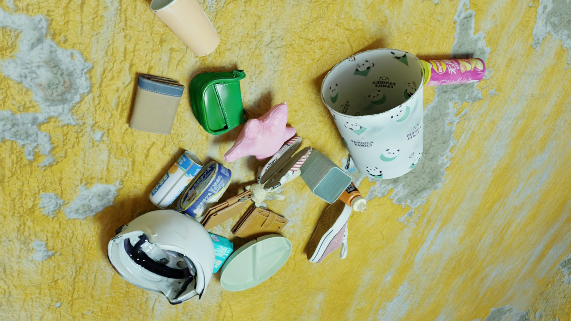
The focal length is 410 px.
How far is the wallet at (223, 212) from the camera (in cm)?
99.5
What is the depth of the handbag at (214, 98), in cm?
87.3
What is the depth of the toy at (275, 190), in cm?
105.3
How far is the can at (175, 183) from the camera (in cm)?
92.5
